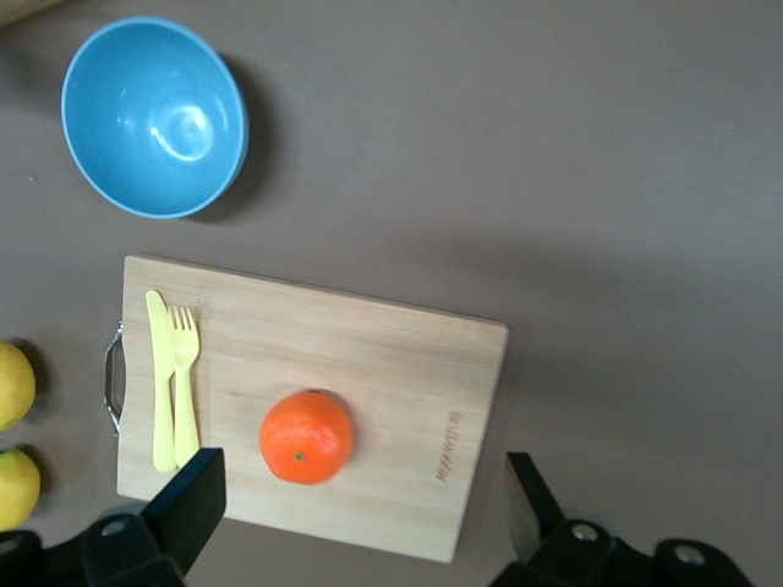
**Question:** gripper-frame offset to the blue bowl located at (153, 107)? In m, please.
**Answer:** Left: 0.178 meters; up: 0.193 meters; forward: 0.218 meters

